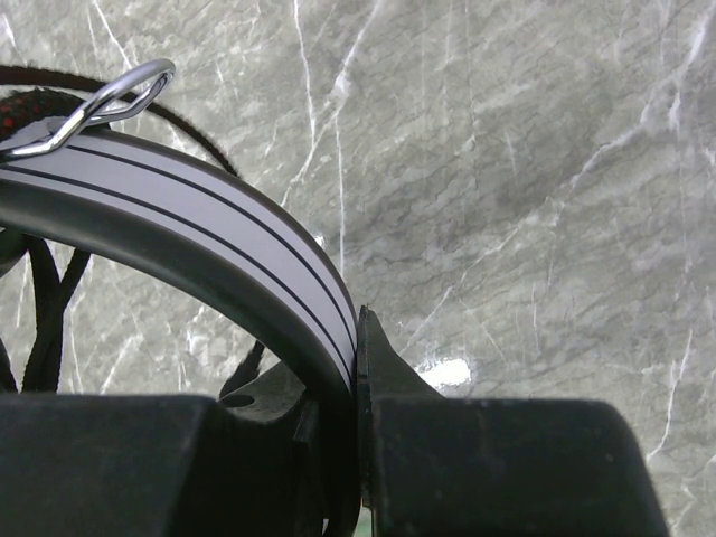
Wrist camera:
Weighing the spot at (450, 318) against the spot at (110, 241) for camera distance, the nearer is the spot at (110, 241).
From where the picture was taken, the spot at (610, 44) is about 269mm away.
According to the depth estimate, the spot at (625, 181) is 275mm from the camera.
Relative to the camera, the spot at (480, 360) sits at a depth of 317mm.
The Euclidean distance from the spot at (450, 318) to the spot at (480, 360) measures 37mm.
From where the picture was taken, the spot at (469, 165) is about 303mm away.
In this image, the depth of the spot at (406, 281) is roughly 327mm.
